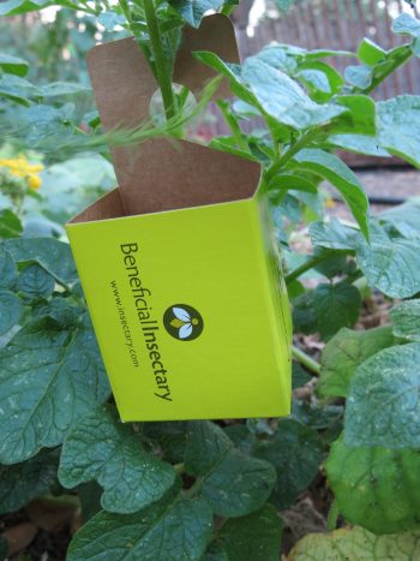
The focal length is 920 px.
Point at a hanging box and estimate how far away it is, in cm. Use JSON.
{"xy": [183, 257], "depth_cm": 33.1}
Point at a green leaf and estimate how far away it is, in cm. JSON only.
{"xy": [113, 463], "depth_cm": 36.4}
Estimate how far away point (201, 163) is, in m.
0.362
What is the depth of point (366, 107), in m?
0.301
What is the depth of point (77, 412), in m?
0.371
